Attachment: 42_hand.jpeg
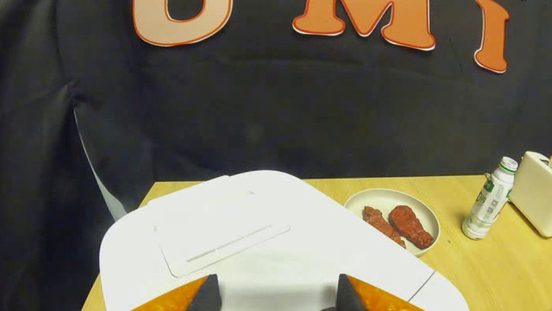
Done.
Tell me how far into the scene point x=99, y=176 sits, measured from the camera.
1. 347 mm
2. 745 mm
2

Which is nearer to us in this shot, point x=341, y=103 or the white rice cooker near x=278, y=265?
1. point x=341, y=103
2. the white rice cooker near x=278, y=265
2

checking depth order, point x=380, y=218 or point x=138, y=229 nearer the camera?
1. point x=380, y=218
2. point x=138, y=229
2

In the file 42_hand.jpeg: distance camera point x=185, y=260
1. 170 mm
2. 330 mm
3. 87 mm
1

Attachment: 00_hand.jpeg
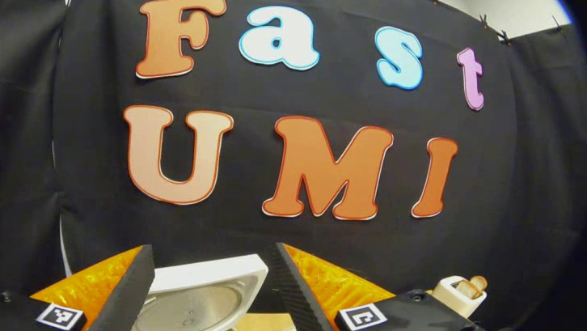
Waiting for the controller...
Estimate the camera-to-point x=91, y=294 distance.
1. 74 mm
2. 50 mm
1

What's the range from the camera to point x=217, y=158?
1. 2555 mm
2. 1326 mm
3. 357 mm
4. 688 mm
4

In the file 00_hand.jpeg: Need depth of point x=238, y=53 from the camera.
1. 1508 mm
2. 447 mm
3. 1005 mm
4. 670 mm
4

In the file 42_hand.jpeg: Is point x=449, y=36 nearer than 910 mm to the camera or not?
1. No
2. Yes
2

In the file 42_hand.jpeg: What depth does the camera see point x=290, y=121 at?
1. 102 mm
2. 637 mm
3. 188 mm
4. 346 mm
2

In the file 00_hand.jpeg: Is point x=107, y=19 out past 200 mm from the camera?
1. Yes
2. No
1

